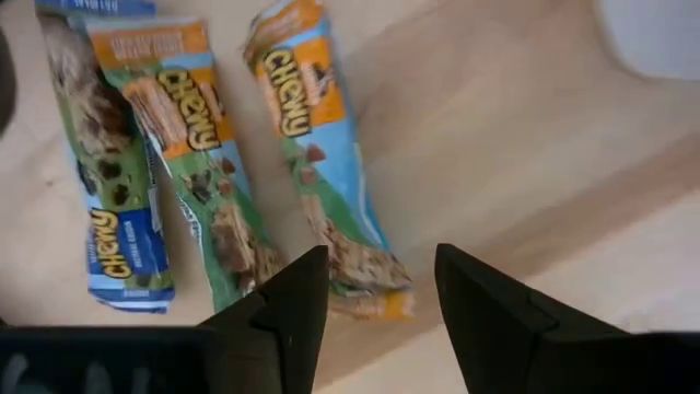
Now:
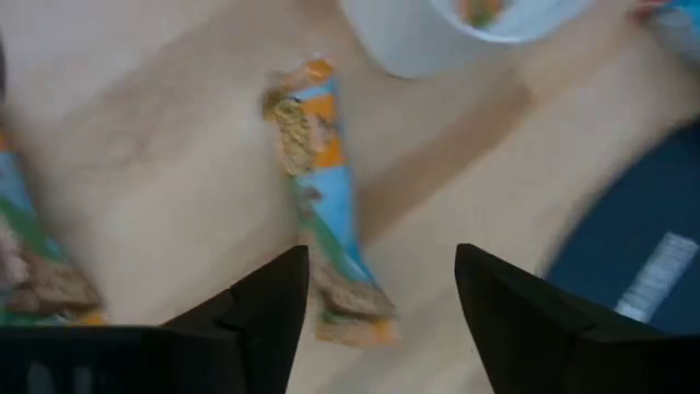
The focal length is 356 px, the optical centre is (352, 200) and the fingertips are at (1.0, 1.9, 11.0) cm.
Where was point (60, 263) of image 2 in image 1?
[273, 249]
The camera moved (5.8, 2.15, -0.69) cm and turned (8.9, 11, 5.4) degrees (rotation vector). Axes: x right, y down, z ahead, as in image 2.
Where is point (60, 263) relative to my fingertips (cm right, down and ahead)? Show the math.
In image 1: (273, 249)
Lens distortion: small
Without the rotation = (273, 249) rotated by (-8.9, -11, -5.4) degrees = (201, 324)
Disparity in x = 201 − 60 = 141 px
Pixels from centre = 201 − 352 = -151 px
Depth = (focal length × move right − pixels from centre × move ahead) ÷ disparity = (356 × 5.8 − (-151) × (-0.69)) ÷ 141 = (2064.8 − 104.19) ÷ 141 = 1960.61 ÷ 141 = 13.9 cm
Right of the camera ≈ -11.6 cm
Down from the camera ≈ 2.5 cm
Offset = (right, down, depth) − fingertips = (-11.6, 2.5, 13.9) − (1.0, 1.9, 11.0) = (-12.6, 0.6, 2.9) cm
Between the fingers? no
